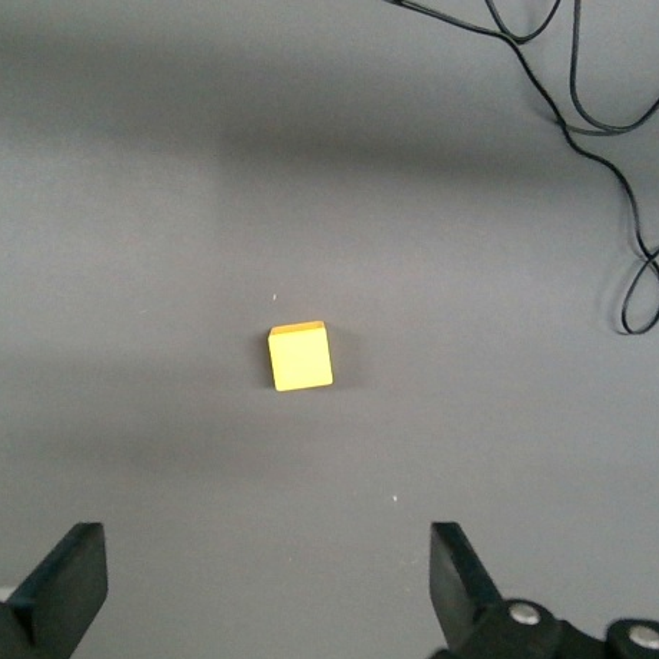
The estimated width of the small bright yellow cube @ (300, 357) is 5.2 cm.
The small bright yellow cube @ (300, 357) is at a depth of 49.0 cm.
